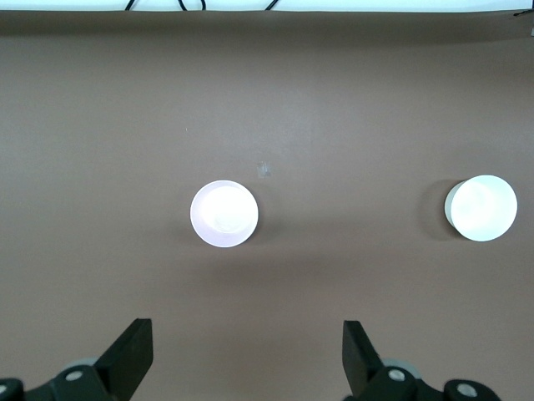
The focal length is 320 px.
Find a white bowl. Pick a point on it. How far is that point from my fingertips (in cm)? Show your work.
Where the fingertips would meet: pixel (249, 326), depth ≈ 16.4 cm
White bowl: pixel (223, 206), depth ≈ 60.5 cm
Ahead = object depth − fingertip depth = 60.5 − 16.4 = 44.1 cm
Right of the fingertips ≈ -7.6 cm
Down from the fingertips ≈ -5.7 cm
Distance = √(ahead² + right² + down²) = √(44.1² + (-7.6)² + (-5.7)²) = 45.1 cm
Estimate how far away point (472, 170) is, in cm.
60.1
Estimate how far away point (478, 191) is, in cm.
59.1
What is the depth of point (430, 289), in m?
0.624
